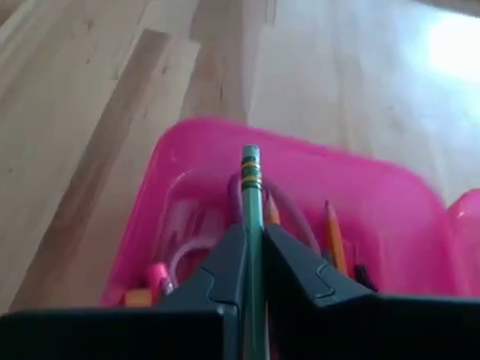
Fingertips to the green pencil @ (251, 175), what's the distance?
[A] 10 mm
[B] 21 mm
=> B
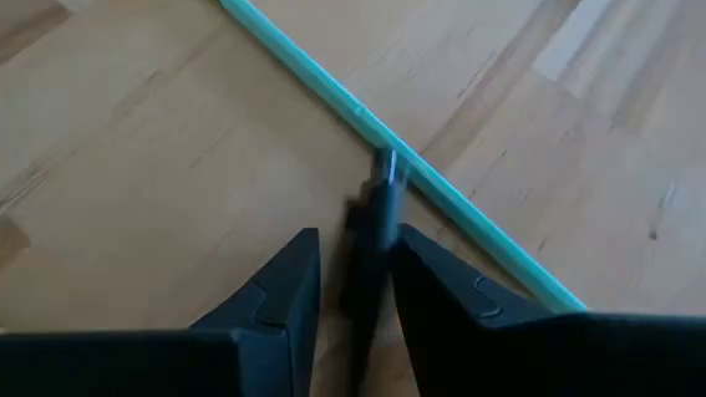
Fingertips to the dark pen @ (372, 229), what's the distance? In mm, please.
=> 8 mm.
